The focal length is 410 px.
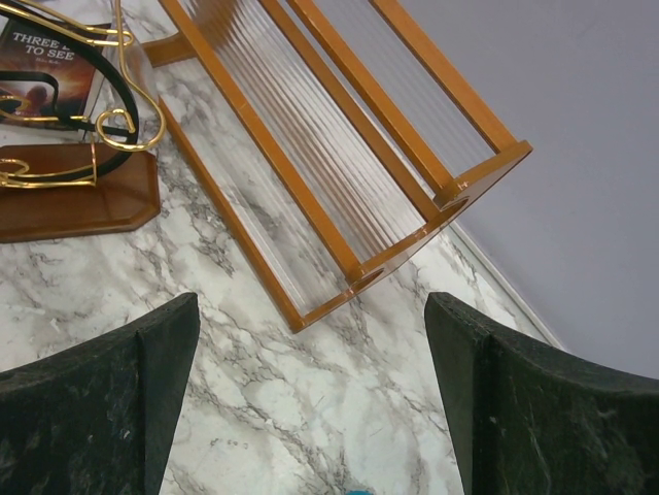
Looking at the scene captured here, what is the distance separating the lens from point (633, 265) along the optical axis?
1.648 feet

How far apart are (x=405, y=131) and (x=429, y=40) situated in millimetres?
118

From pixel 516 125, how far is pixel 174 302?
52.4cm

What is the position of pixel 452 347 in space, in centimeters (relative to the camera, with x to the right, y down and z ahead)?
(3.6, 2.9, 11.9)

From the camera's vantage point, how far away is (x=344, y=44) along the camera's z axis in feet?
1.144

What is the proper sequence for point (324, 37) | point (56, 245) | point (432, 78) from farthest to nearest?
point (56, 245) → point (432, 78) → point (324, 37)

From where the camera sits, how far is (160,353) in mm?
112

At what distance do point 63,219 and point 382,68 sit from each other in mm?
423

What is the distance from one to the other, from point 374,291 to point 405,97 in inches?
11.34

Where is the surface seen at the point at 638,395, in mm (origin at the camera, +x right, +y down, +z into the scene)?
(38, 18, 49)

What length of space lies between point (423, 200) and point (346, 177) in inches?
7.97

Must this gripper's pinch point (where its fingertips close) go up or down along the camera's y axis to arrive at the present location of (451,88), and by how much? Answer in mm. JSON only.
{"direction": "up", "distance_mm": 163}

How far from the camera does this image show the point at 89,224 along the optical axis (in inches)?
19.96

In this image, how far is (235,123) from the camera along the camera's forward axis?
0.641 meters

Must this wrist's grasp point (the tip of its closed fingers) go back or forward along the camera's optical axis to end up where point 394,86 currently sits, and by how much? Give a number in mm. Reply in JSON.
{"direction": "forward", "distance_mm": 244}

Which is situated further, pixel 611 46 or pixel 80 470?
pixel 611 46

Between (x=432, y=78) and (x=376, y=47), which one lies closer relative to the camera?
(x=432, y=78)

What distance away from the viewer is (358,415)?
1.689ft

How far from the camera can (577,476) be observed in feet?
0.215

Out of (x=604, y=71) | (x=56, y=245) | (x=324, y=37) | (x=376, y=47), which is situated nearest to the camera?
(x=324, y=37)

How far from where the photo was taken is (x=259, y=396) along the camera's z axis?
49.3 centimetres

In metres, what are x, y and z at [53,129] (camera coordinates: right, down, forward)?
(-0.380, -0.163, 0.546)

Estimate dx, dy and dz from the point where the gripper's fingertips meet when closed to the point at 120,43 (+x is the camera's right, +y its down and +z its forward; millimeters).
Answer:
(-169, -189, 185)

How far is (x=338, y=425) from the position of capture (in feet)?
1.651

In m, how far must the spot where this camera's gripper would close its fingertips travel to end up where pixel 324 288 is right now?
0.422

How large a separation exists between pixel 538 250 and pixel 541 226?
42 millimetres

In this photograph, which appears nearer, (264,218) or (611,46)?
(611,46)
